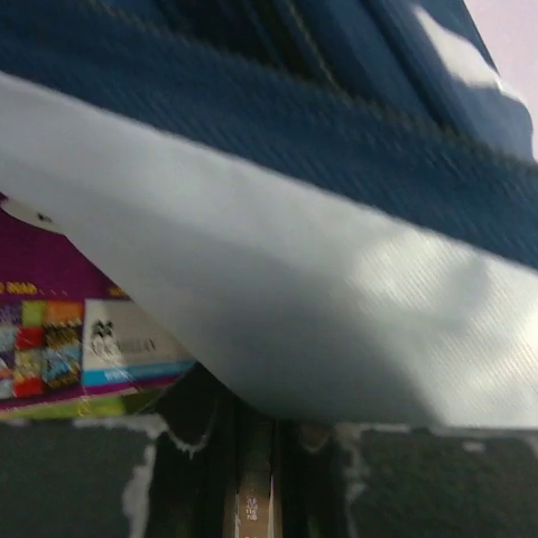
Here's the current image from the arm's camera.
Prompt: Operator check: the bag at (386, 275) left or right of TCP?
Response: Right

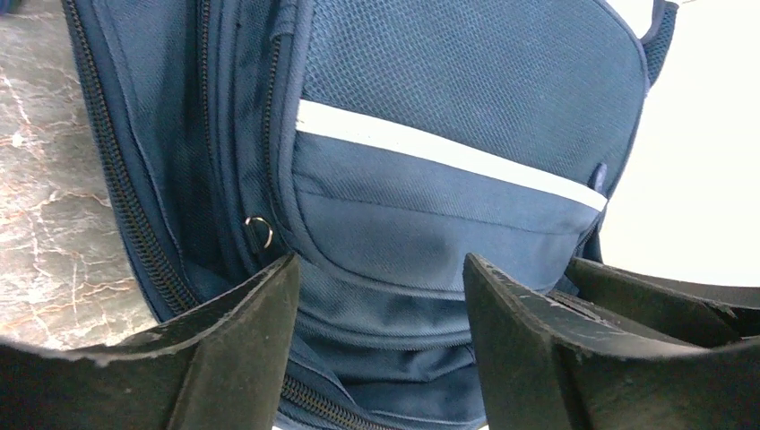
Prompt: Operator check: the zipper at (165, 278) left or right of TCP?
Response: Left

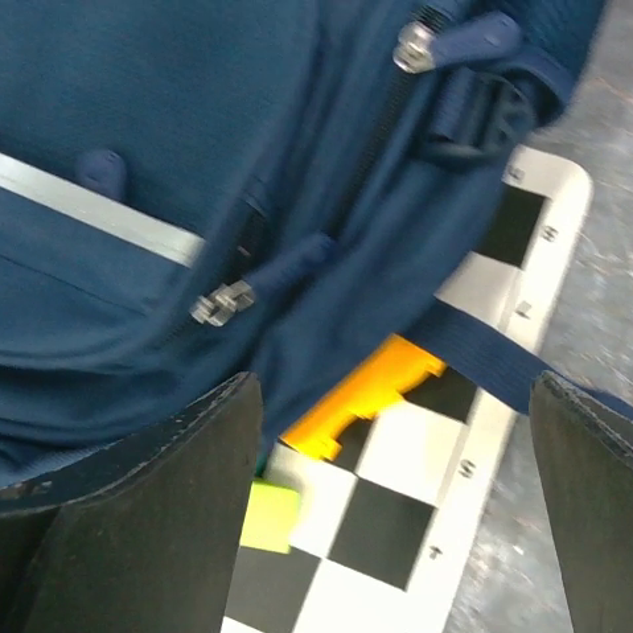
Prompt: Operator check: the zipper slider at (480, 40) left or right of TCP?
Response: Right

